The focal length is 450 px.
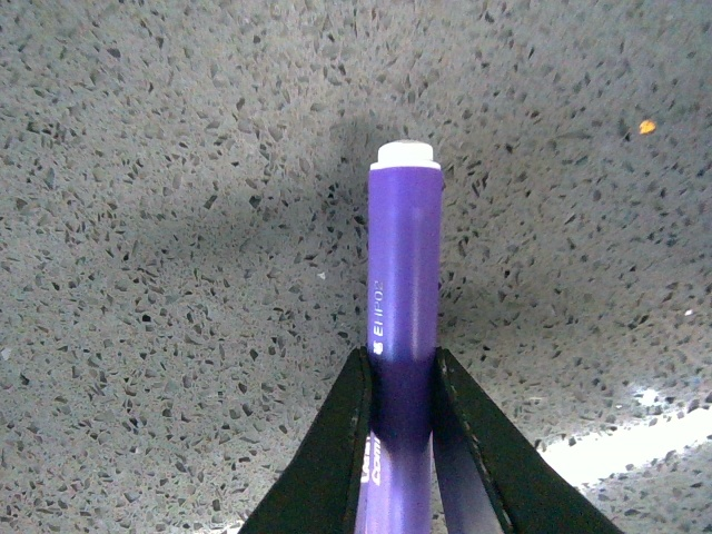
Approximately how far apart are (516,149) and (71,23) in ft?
0.371

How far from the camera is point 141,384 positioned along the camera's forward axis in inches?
4.56

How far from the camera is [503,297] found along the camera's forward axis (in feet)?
0.365

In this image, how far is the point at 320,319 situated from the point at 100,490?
76mm

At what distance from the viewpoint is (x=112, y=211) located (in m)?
0.112

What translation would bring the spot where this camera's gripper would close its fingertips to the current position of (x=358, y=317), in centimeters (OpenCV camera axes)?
(-0.8, -1.0, 1.0)

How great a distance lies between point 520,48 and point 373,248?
61 millimetres

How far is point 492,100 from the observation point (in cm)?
10.7

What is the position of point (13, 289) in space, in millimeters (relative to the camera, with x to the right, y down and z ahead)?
(-88, 4, 113)

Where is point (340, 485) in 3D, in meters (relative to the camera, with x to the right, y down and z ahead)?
(-0.002, 0.029, 0.060)

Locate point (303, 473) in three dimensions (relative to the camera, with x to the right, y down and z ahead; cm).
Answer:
(-0.8, 2.8, 6.2)

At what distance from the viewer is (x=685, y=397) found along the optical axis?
4.43 inches

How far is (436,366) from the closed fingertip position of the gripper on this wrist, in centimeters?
1.1

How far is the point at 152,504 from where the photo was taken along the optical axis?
0.387 ft

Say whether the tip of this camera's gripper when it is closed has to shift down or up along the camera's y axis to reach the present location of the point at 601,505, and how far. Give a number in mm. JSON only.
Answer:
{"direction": "down", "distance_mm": 39}

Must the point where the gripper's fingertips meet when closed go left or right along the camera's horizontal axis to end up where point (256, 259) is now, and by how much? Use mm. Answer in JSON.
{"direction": "left", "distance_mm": 34}

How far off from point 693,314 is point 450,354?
66 mm

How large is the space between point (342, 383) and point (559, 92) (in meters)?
0.085

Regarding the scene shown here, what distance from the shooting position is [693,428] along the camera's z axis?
0.113m

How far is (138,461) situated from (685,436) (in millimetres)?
143

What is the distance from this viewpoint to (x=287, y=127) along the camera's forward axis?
0.355 feet

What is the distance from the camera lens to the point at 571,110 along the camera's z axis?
10.7cm
